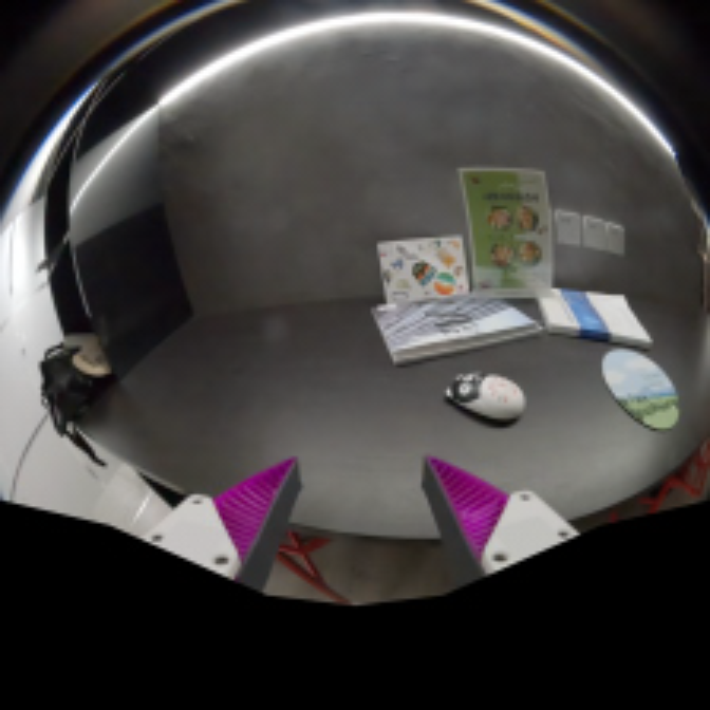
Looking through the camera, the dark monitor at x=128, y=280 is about 23.2 in away.
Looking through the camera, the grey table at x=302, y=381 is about 17.6 in away.
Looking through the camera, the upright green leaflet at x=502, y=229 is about 20.1 in away.
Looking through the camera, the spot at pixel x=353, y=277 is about 28.3 in away.
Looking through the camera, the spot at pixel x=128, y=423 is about 15.7 in away.
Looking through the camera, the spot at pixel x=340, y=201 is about 24.4 in away.
